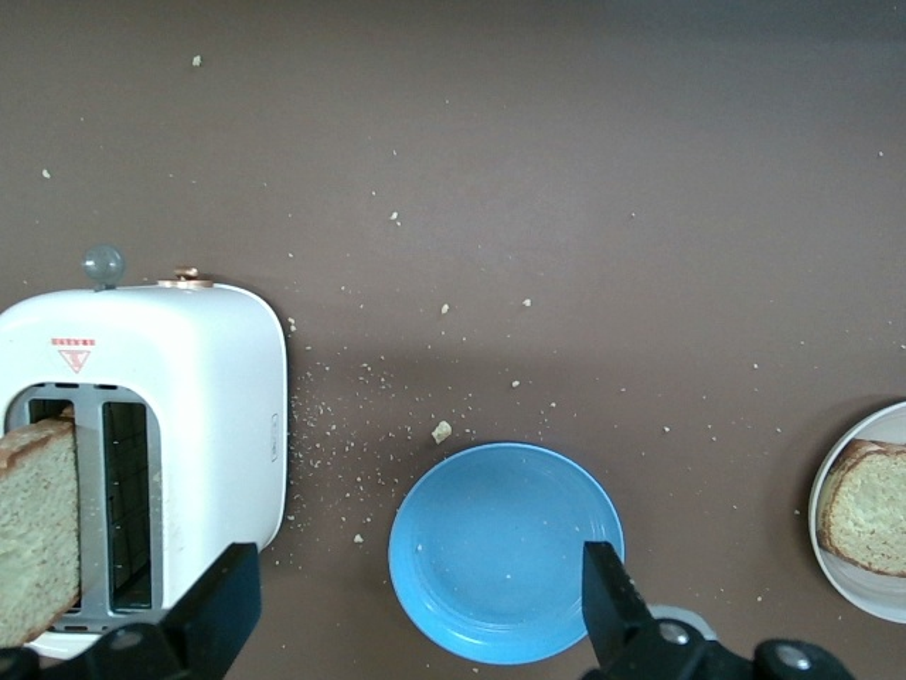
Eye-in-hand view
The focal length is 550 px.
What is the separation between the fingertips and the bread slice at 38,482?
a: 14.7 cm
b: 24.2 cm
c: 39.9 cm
b: 24.2 cm

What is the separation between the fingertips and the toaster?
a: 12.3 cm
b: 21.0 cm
b: 21.0 cm

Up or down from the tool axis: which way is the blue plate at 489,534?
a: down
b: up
a: down

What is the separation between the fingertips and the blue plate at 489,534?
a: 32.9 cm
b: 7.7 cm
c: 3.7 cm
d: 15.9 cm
a: 32.9 cm

